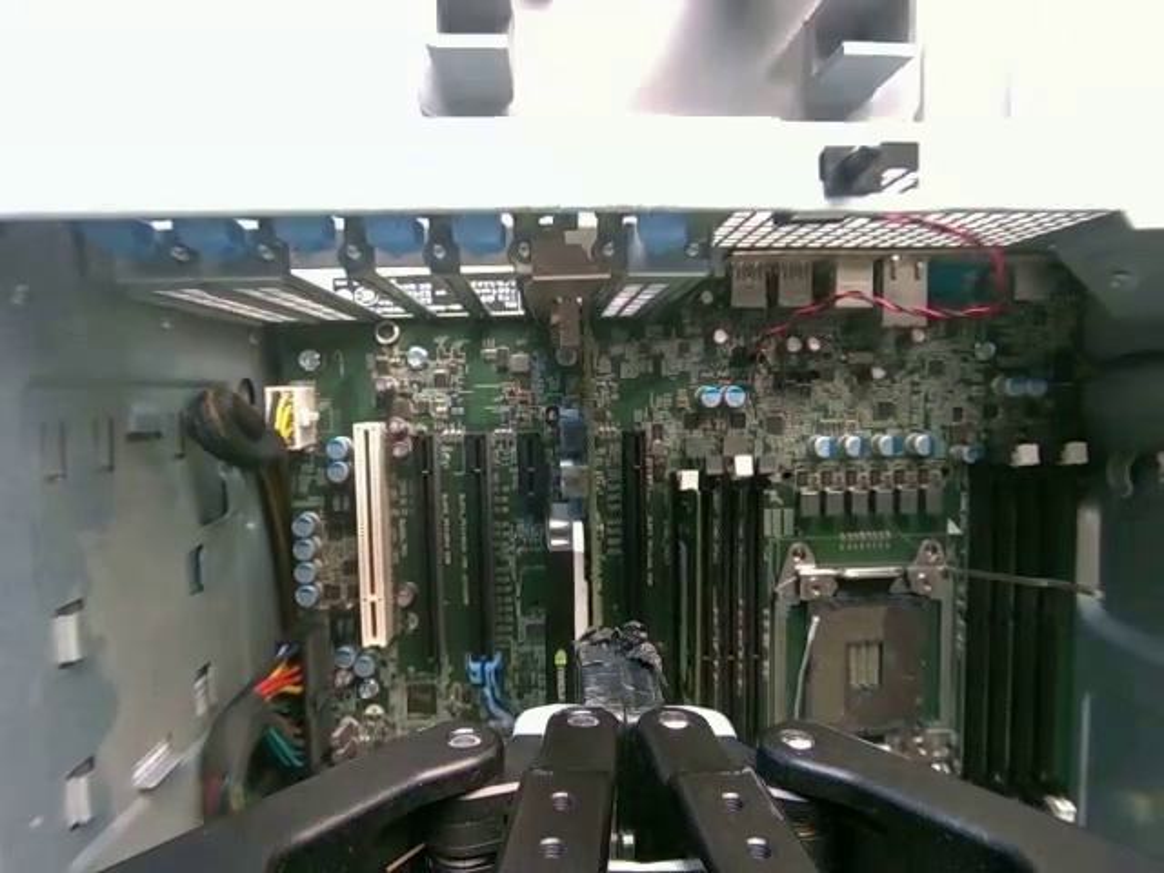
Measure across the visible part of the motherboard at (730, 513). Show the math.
Physical size ~ 27.5 cm
Edges: (293, 510), (970, 516)
Size in the image = sqrt((970 - 293)**2 + (516 - 510)**2) = 677 px
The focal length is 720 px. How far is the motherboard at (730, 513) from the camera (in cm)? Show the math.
Depth = focal length * physical size / size in the image = 720 * 27.5 / 677 = 29.2 cm
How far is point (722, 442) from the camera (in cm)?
28.5
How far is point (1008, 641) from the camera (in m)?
0.30
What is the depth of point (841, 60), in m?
0.26
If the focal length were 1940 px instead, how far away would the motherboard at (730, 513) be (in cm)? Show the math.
Depth = focal length * physical size / size in the image = 1940 * 27.5 / 677 = 78.8 cm
